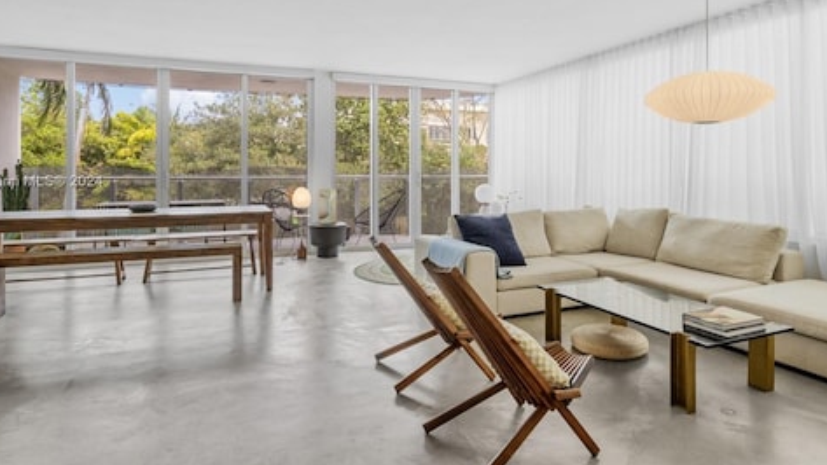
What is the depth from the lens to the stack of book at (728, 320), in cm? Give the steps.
Opposite edges: (682, 326), (763, 317)
Physical size across the view: about 39.4 cm
Apparent size = sqrt((763 - 682)^2 + (326 - 317)^2) = 81 px
Focal length: about 550 px
Distance = focal length * physical size / apparent size = 550 * 39.4 / 81 = 267.5 cm
